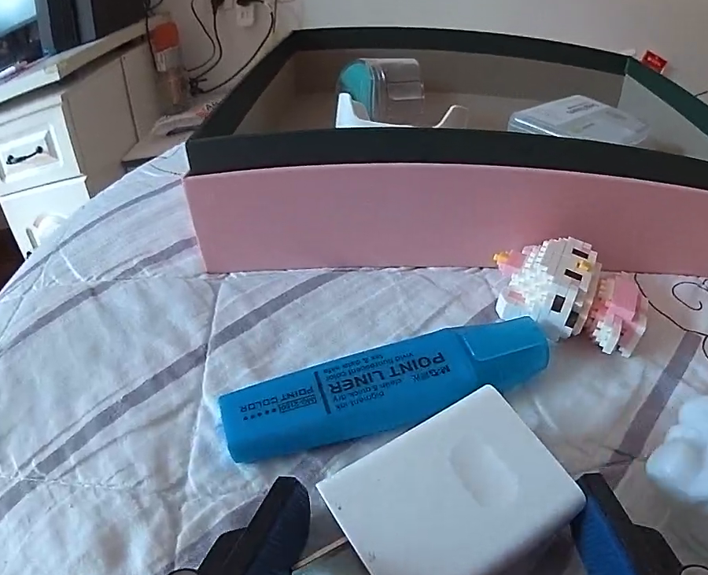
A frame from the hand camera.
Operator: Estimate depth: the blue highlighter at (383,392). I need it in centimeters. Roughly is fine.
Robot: 13 centimeters
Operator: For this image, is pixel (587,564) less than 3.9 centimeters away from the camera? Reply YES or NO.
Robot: NO
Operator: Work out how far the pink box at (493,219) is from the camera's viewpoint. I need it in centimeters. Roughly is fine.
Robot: 18 centimeters
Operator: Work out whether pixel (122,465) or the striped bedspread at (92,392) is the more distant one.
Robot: the striped bedspread at (92,392)
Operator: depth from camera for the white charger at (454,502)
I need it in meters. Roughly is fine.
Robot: 0.09 meters
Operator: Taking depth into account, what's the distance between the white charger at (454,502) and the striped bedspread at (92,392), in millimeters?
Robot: 129 millimeters
